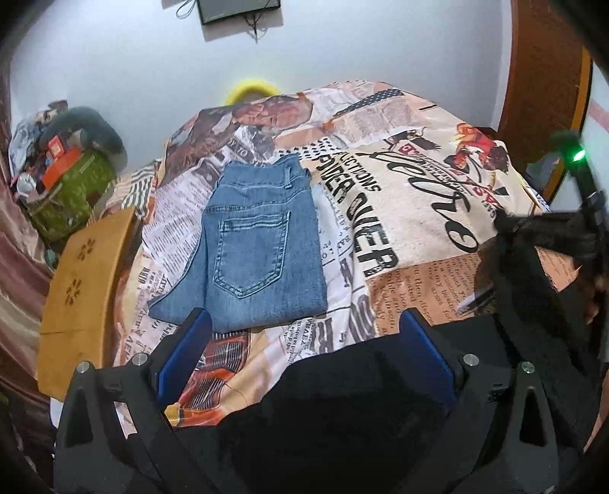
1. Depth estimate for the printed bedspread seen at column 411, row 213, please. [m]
0.268
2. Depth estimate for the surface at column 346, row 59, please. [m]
1.017
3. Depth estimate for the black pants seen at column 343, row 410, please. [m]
0.141
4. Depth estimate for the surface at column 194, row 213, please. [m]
0.387
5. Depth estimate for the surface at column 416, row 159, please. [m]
0.350
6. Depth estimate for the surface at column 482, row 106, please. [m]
1.347
